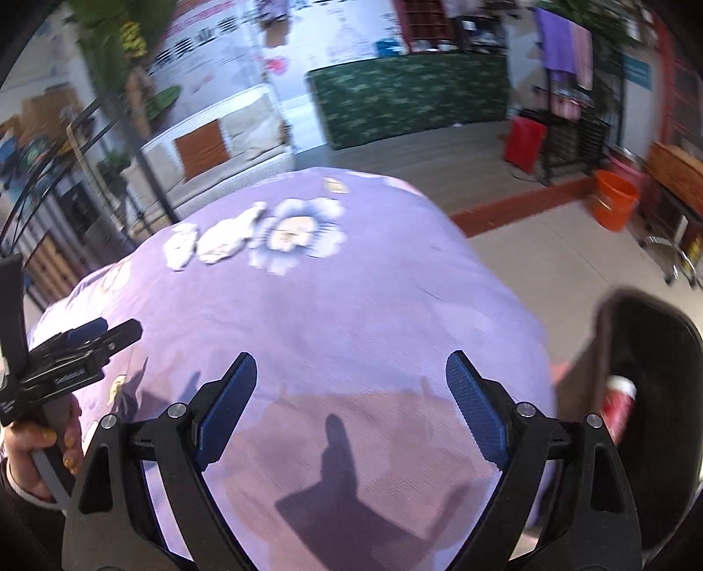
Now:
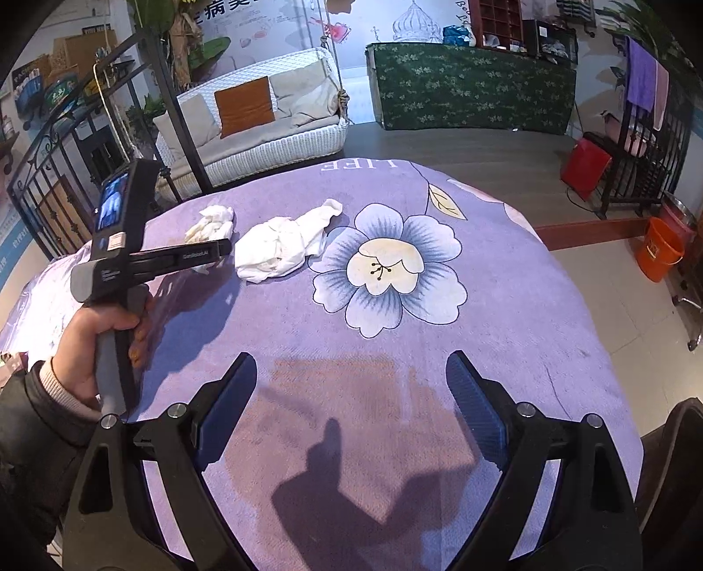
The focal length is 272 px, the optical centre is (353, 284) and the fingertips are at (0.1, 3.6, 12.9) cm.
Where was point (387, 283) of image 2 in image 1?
[293, 243]
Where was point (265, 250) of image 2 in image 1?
[217, 241]
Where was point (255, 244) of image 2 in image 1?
[209, 239]
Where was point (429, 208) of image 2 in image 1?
[322, 192]
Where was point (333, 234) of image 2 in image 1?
[260, 223]
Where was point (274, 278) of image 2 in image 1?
[225, 258]
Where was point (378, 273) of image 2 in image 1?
[288, 238]
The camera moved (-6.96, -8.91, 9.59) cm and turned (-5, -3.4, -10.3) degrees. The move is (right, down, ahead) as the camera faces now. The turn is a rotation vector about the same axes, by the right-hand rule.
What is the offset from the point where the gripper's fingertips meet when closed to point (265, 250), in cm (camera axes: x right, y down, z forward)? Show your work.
In image 1: (217, 241)
Lens distortion: too large to triangulate
Estimated depth ≈ 24.4 cm
Right of the camera ≈ -8.2 cm
Down from the camera ≈ -3.2 cm
Offset = (right, down, depth) - fingertips = (-8.2, -3.2, 24.4) - (0.1, 3.6, 12.9) = (-8.3, -6.8, 11.5) cm
Between the fingers? no
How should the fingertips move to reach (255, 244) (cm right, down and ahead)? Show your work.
In image 1: (209, 239)
Lens distortion: too large to triangulate
Estimated depth ≈ 24.8 cm
Right of the camera ≈ -9.5 cm
Down from the camera ≈ -3.9 cm
Offset = (right, down, depth) - fingertips = (-9.5, -3.9, 24.8) - (0.1, 3.6, 12.9) = (-9.6, -7.5, 11.9) cm
Between the fingers? no
